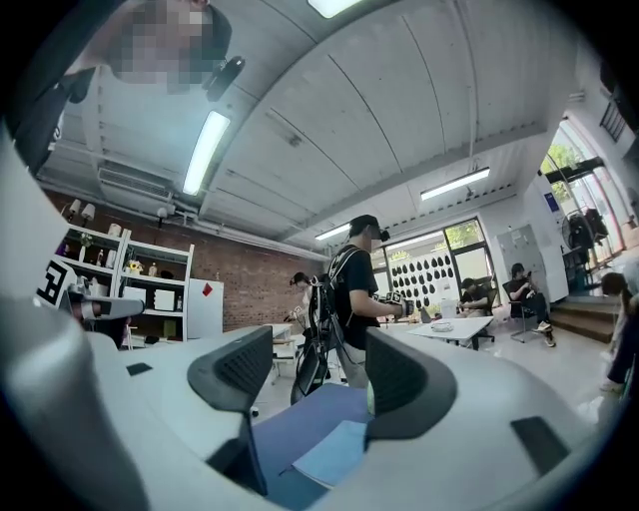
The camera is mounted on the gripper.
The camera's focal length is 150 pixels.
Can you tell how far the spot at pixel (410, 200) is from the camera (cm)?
~288.6 centimetres
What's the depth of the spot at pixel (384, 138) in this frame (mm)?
~1593 millimetres
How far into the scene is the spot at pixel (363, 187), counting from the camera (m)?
~2.521 metres
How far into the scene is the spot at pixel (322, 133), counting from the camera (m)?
~1.552 metres
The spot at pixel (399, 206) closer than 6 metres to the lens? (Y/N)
Y
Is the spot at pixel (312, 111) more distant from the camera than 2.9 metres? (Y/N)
N
